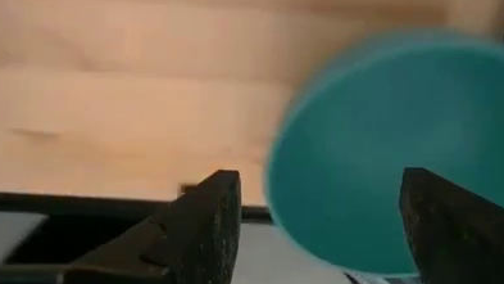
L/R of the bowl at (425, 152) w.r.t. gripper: Right
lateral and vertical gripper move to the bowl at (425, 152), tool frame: 0.073 metres right; 0.058 metres down
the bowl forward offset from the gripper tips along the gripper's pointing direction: 0.131 metres
